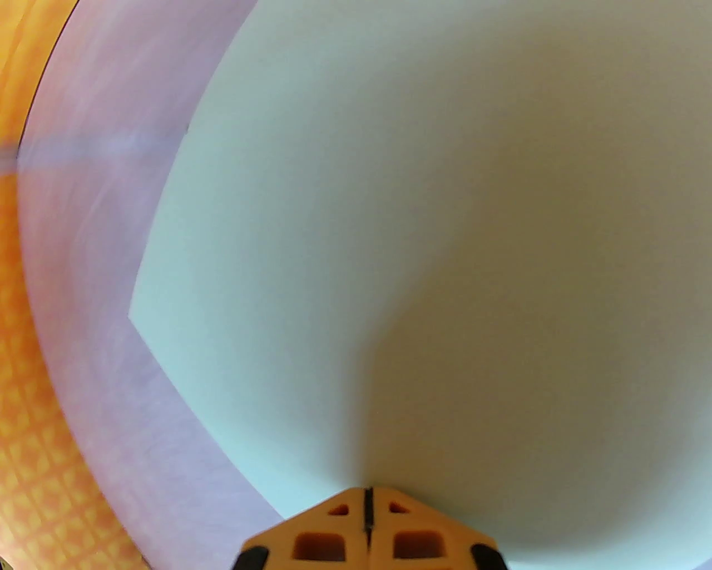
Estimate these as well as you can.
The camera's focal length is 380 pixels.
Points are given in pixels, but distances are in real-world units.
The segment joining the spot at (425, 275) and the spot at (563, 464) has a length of 5.3 cm.
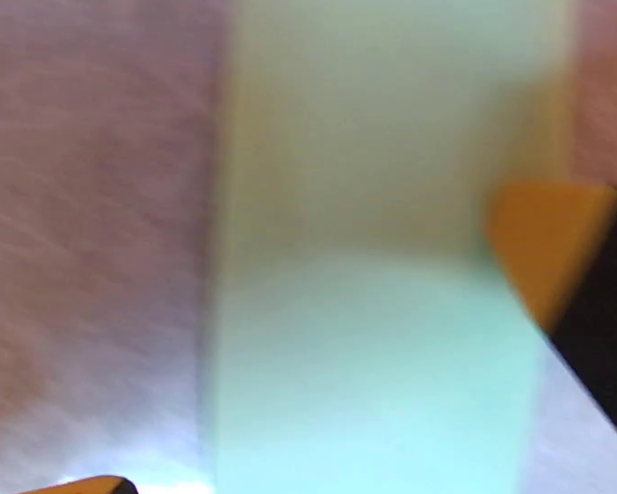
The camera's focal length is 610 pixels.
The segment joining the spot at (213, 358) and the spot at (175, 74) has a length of 6.1 cm.
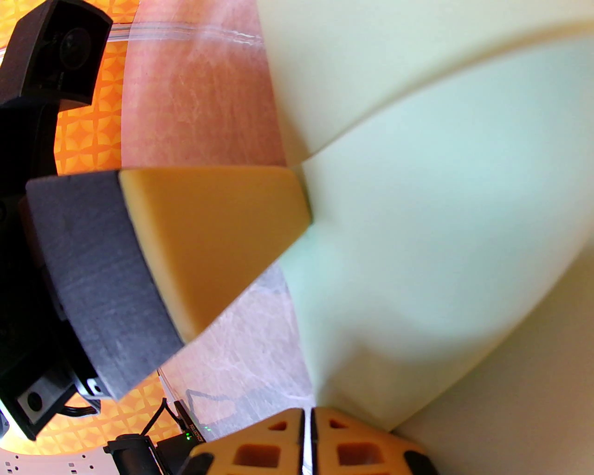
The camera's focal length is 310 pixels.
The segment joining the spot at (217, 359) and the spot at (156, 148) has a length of 16.5 cm.
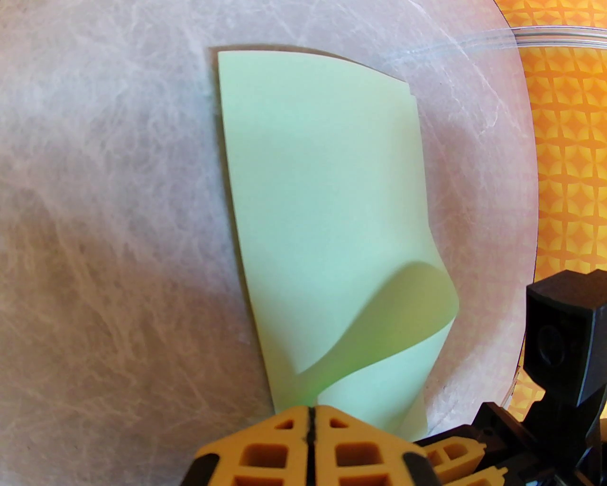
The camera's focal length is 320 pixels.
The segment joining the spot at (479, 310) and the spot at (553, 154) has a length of 47.8 cm.
